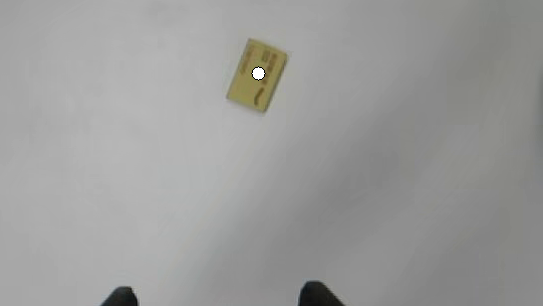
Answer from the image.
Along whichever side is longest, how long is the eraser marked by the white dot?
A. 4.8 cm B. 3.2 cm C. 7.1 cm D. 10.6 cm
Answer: B
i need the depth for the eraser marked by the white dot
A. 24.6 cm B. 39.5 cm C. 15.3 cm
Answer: A
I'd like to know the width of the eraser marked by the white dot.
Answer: 2.2 cm
